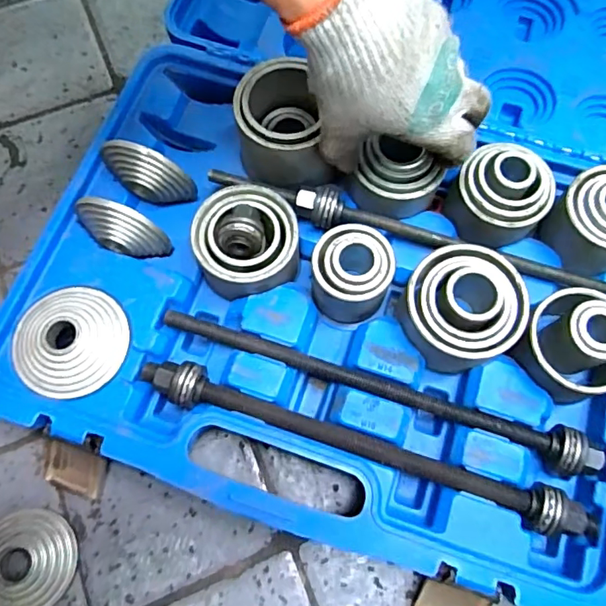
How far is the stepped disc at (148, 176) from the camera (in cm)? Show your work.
Edges: (105, 142), (193, 201)
Real span ≈ 8.8 cm
Span in the image = √((193 − 105)² + (201 − 142)²) = 106 px
Focal length ≈ 520 px
Depth = focal length × real span ÷ span in the image = 520 × 8.8 ÷ 106 = 43.2 cm
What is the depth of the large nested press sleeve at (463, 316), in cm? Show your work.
Edges: (396, 308), (530, 308)
Real span ≈ 10.1 cm
Span in the image = 530 − 396 = 134 px
Depth = focal length × real span ÷ span in the image = 520 × 10.1 ÷ 134 = 39.2 cm
